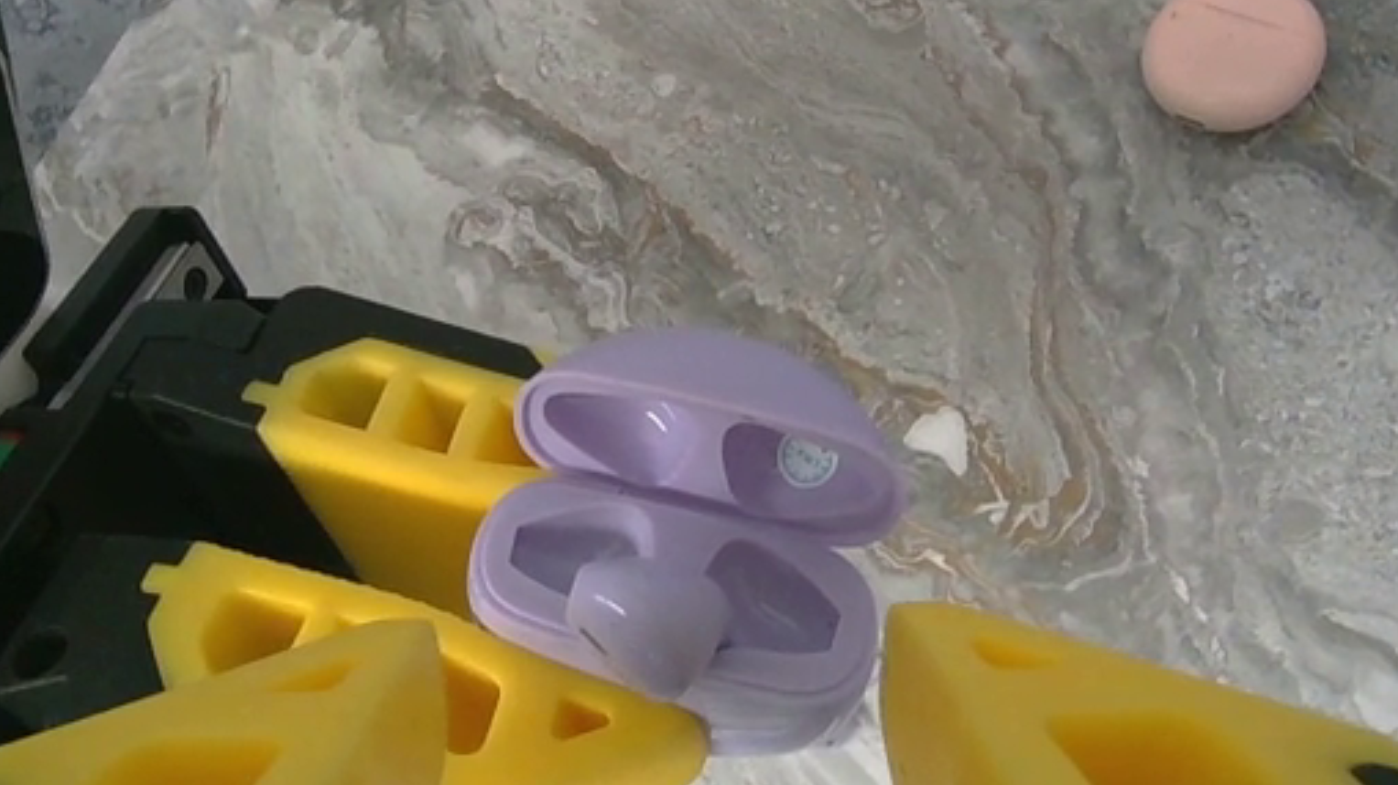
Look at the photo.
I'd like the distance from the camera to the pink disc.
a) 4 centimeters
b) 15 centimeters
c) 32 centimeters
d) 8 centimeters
c)
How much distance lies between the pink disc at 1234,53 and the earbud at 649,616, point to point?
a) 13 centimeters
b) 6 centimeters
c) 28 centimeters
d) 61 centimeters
c)
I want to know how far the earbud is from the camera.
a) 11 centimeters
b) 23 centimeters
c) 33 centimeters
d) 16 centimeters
a)
